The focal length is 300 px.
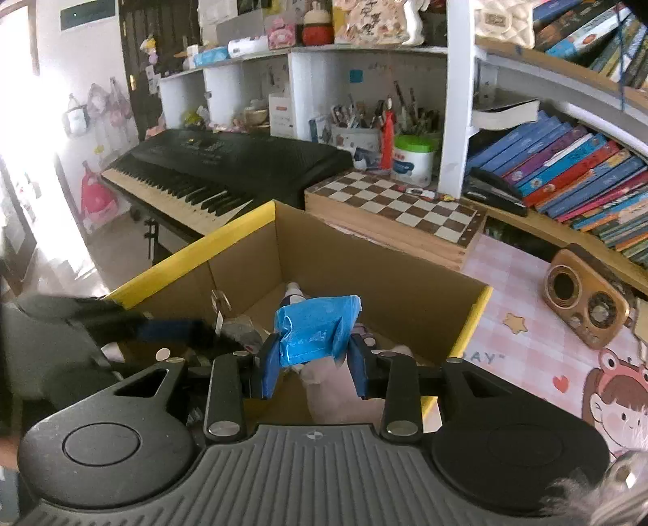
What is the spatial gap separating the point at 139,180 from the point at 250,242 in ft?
2.109

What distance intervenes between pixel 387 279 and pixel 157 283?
0.664 feet

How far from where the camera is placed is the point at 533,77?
1.347 feet

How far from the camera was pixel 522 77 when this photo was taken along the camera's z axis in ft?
1.421

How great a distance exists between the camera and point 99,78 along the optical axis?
146.4cm

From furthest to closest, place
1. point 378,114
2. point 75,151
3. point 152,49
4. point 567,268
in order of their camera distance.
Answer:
point 75,151 > point 152,49 > point 378,114 > point 567,268

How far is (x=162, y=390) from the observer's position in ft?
0.216

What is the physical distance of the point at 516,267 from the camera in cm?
38.7

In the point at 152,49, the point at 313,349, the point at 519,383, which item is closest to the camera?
the point at 313,349

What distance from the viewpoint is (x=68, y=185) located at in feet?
5.436

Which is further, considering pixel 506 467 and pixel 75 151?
pixel 75 151

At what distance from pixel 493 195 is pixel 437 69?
371 millimetres

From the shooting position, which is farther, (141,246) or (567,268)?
(141,246)

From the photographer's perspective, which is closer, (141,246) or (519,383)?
(519,383)

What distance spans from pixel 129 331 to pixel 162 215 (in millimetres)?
487

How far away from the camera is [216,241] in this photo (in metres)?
0.277

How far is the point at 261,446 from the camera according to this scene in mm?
51

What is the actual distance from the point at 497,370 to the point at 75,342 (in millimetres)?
358

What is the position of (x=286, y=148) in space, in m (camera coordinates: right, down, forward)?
(-0.059, -0.274, 0.653)

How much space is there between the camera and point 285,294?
1.122 feet

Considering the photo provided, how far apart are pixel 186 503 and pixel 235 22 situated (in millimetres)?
1221

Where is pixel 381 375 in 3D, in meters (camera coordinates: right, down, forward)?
(0.022, 0.034, 0.091)

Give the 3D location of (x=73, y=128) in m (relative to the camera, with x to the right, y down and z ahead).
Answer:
(-1.696, -1.001, 1.469)
